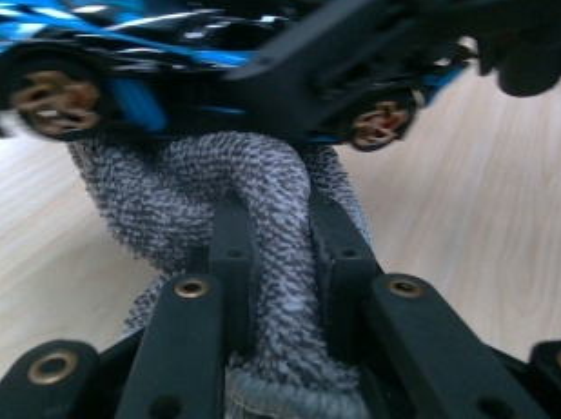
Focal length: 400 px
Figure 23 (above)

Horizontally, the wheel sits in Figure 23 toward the left.
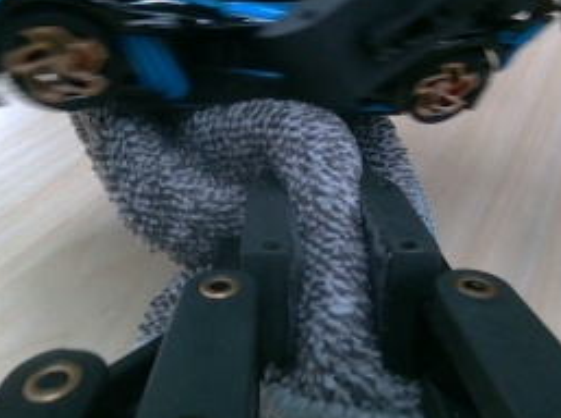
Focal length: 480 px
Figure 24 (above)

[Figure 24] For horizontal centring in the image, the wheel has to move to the right.
